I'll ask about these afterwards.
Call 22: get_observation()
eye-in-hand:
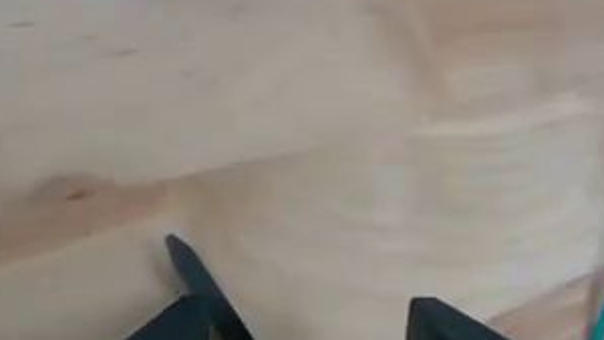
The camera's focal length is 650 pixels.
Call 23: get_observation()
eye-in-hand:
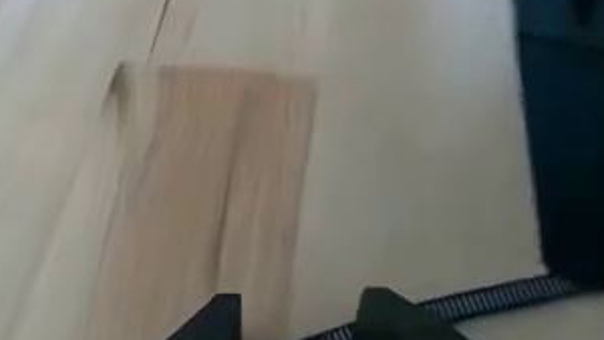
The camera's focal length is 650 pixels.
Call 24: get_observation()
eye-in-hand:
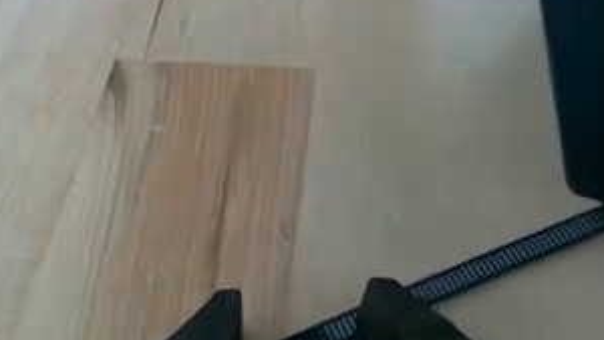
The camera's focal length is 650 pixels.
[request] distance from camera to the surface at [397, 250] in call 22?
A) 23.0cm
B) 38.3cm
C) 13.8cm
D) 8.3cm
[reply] C
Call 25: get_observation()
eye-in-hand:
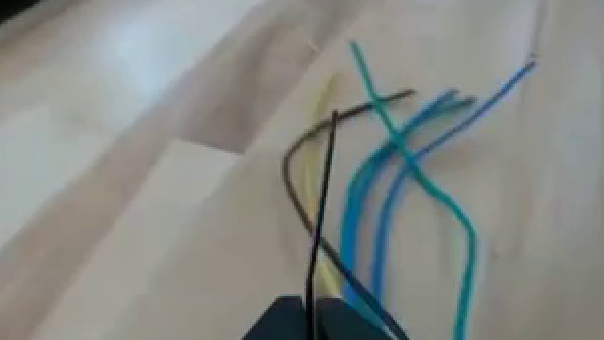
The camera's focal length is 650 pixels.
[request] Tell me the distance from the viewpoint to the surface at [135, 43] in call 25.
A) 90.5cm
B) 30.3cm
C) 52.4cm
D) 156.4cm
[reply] B
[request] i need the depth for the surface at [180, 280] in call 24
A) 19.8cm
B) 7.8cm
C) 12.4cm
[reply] C
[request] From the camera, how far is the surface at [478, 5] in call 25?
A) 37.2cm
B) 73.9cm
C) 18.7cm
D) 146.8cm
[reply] A
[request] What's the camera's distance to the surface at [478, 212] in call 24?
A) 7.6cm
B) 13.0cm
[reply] B
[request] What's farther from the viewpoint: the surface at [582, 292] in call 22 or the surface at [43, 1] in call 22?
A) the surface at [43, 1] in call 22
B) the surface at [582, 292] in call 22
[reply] B
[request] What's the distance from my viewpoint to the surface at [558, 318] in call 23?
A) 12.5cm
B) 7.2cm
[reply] A
